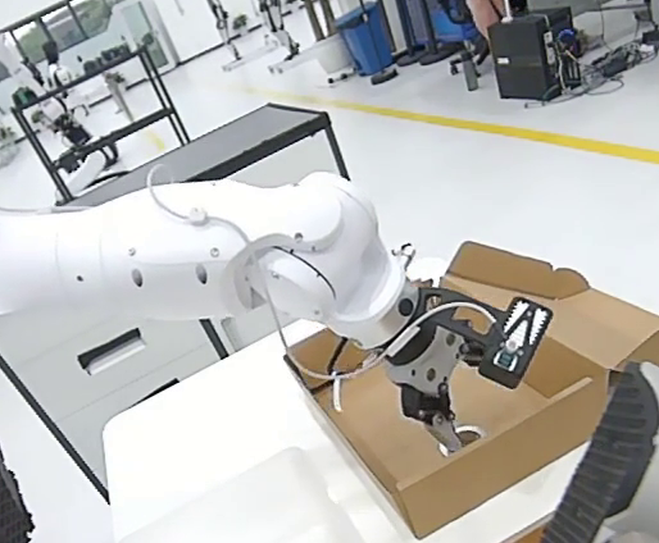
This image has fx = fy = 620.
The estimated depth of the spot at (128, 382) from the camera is 1.2 m.
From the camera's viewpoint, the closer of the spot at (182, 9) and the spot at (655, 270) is the spot at (655, 270).
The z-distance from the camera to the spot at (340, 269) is 0.5 m.
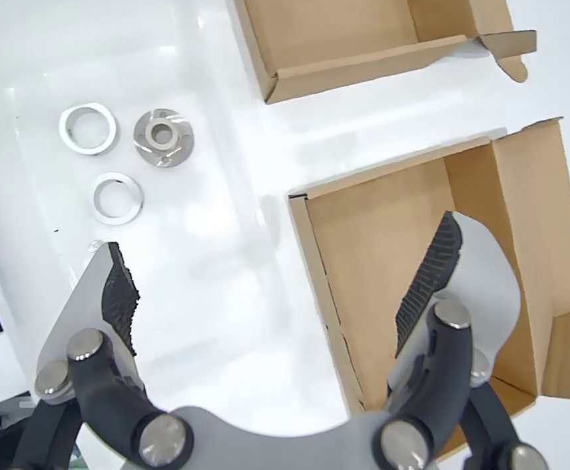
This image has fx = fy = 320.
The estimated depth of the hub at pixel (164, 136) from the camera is 0.3 m.
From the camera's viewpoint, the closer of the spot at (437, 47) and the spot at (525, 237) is the spot at (437, 47).
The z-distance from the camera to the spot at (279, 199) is 0.3 m.
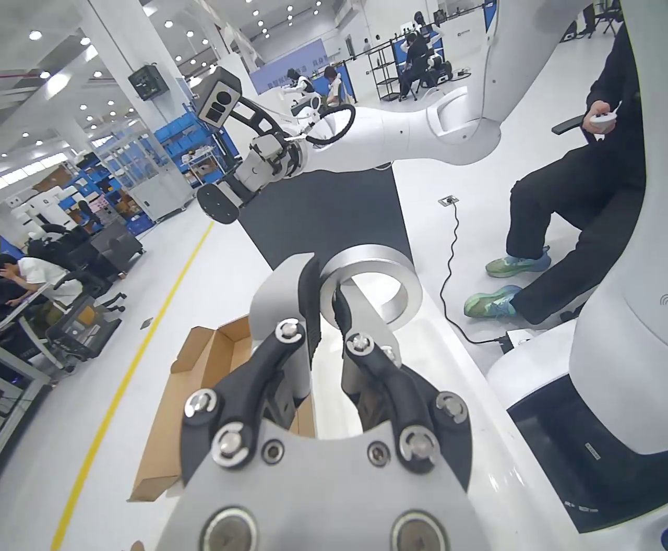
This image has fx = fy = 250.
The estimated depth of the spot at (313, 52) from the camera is 5.7 m.
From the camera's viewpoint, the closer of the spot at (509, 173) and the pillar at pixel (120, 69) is the spot at (509, 173).
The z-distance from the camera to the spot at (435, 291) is 1.4 m.
